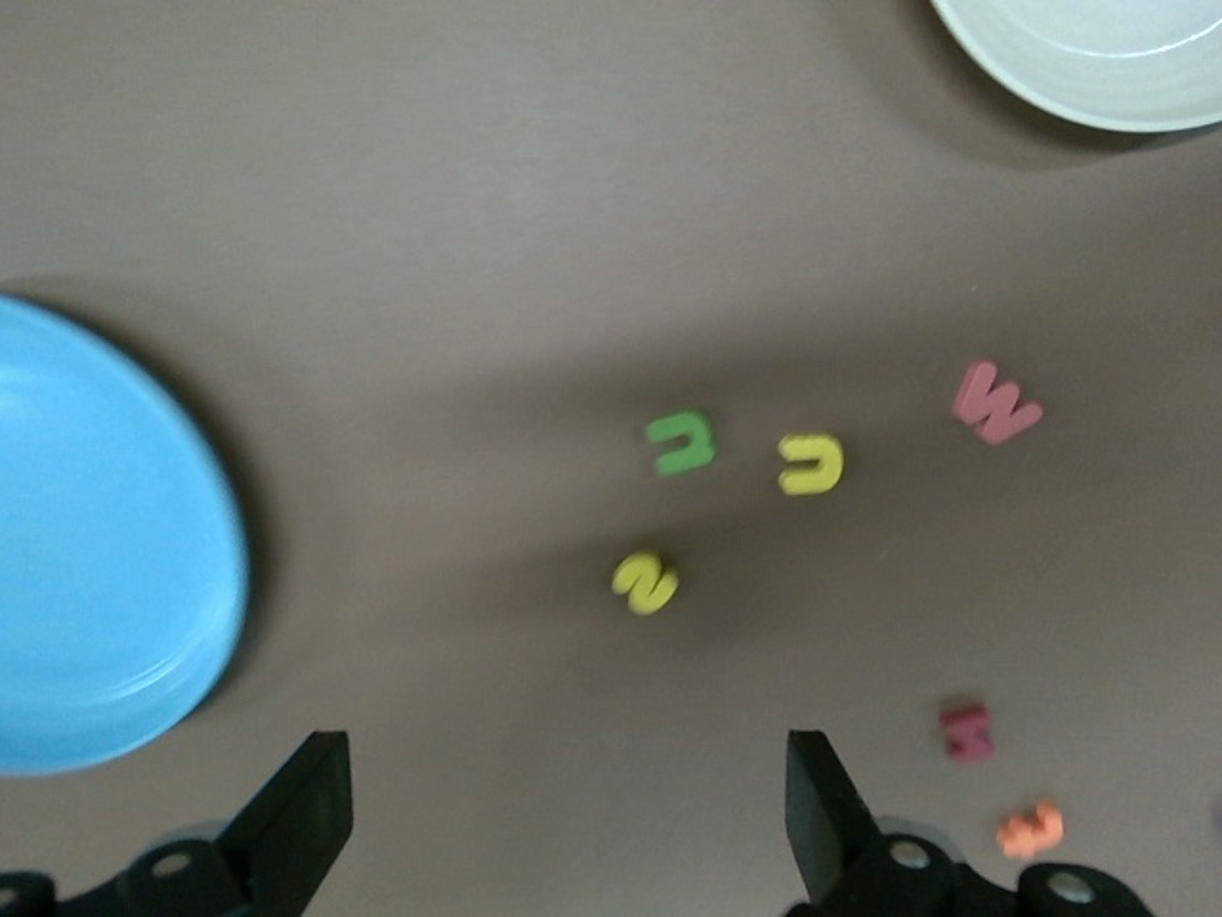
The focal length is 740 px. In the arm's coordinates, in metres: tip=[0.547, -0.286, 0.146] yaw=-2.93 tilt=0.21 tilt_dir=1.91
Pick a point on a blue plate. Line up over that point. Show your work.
Blue plate: pixel (121, 524)
Where the gripper would land: (581, 508)
Gap right in the image ≈ -0.187 m
Gap up in the image ≈ 0.002 m
Image right, in the arm's axes = (cos(yaw), sin(yaw)) = (cos(-2.93), sin(-2.93)) = (-0.978, -0.210)
Image up, in the arm's axes = (-sin(yaw), cos(yaw)) = (0.210, -0.978)
Move = gap right · image right + gap up · image up = -0.187 · (-0.978, -0.210) + 0.002 · (0.210, -0.978) = (0.183, 0.037) m
Target = tip + move = (0.547, -0.286) + (0.183, 0.037) = (0.730, -0.249) m
Length of the move = √(0.183² + 0.037²) = 0.187 m
Lined up before the move (within 0.02 m)? 0.187 ≥ 0.02, so no
